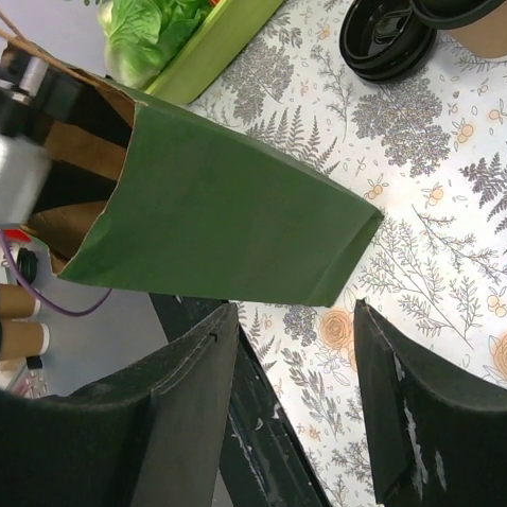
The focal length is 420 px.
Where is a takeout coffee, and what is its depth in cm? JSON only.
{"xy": [3, 339], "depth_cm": 76.7}
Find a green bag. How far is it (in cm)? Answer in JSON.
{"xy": [212, 214], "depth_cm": 24.7}
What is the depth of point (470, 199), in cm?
35.8
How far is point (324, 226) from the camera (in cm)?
33.8
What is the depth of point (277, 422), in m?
0.463
